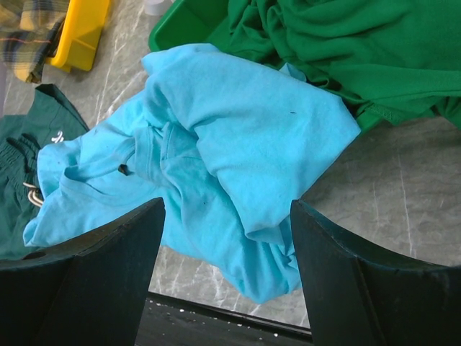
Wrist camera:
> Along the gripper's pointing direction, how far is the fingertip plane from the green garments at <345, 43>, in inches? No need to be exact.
5
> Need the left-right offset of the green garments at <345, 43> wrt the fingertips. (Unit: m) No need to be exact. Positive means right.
0.08
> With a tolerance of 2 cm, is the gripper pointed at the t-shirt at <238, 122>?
No.
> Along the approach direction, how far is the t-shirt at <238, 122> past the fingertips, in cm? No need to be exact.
10
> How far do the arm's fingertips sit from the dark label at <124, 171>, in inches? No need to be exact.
11
